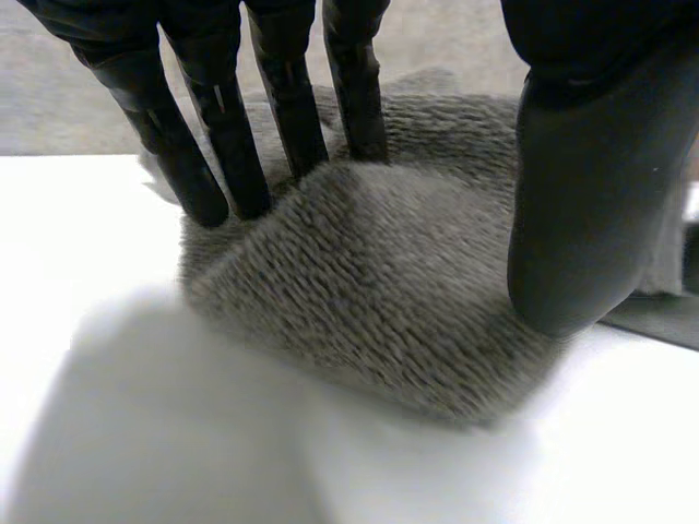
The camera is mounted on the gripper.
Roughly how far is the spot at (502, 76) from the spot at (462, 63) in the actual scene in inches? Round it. 4 inches
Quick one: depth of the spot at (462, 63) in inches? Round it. 30 inches
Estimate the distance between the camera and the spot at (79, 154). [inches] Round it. 22 inches
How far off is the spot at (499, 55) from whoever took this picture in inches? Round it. 31 inches
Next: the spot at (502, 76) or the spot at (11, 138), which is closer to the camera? the spot at (11, 138)
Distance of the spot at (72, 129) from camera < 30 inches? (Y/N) Y
